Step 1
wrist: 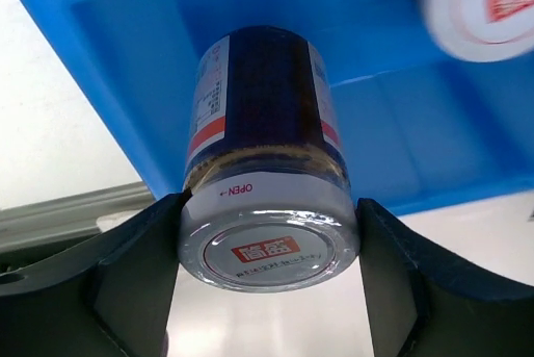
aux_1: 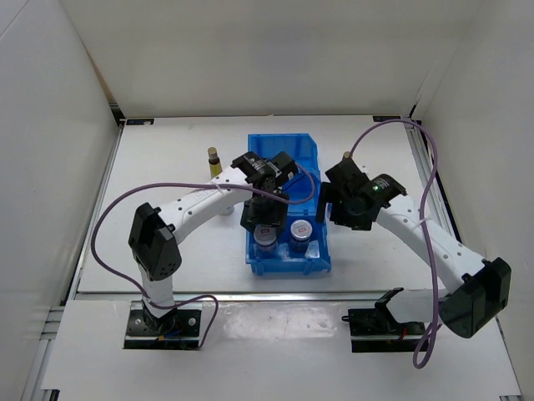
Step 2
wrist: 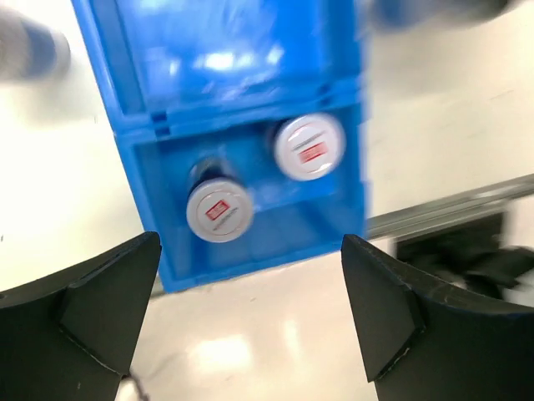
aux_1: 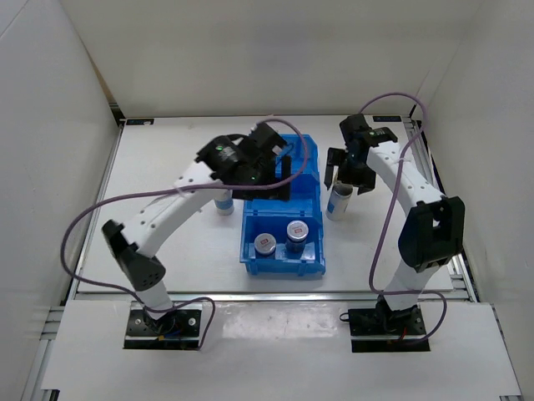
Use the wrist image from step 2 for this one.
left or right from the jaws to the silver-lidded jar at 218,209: left
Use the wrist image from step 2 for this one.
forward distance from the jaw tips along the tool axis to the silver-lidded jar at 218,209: 4.1 inches
